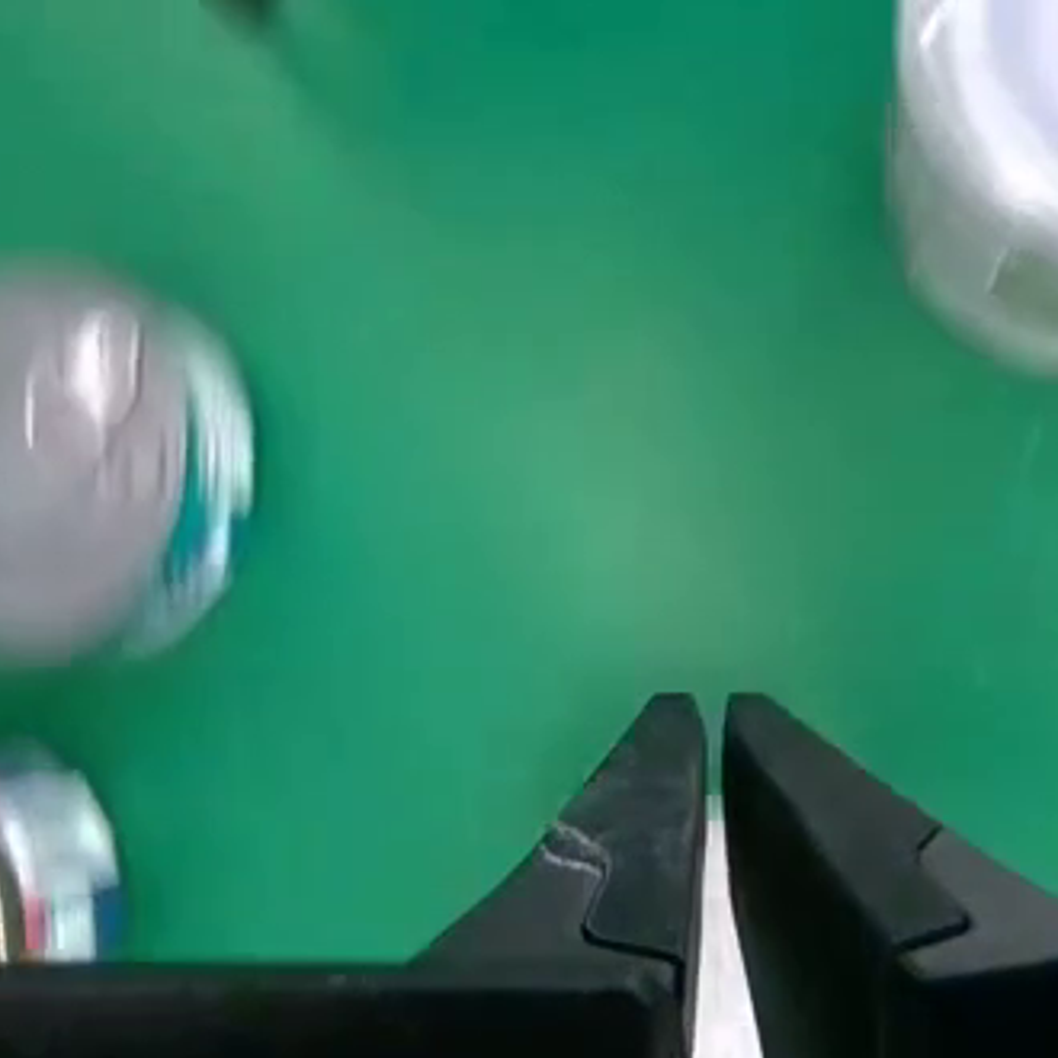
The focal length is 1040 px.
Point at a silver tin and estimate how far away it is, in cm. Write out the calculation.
Pixel: (56, 466)
Endpoints: (54, 267), (54, 665)
Size in the image = 665 - 267 = 398 px
Real size: about 9.5 cm
Distance = focal length * real size / size in the image = 1040 * 9.5 / 398 = 24.8 cm
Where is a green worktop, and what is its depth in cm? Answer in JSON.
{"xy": [636, 418], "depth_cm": 24.8}
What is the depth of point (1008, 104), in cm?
17.6
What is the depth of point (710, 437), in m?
0.245
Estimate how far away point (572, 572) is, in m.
0.249
